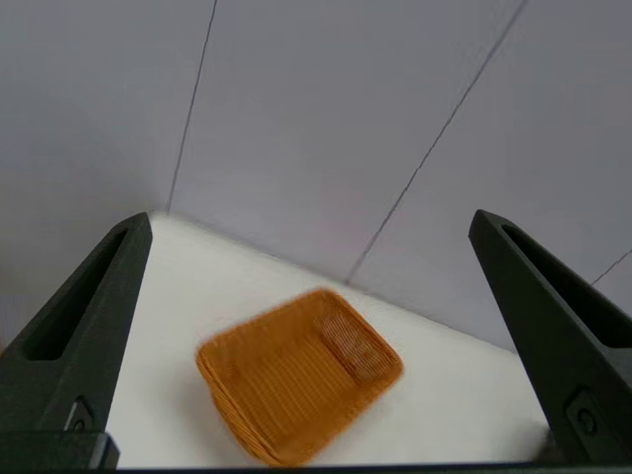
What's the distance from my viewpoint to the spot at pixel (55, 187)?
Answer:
I'd estimate 823 mm.
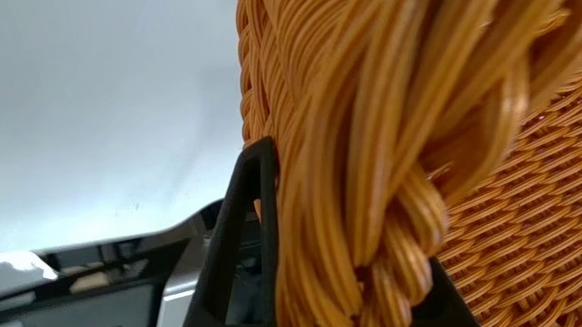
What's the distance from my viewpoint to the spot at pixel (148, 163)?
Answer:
I'd estimate 392 mm.
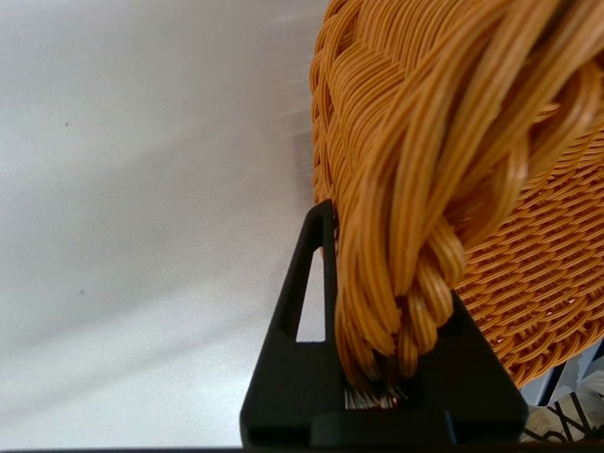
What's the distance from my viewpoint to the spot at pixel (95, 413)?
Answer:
I'd estimate 215 mm.
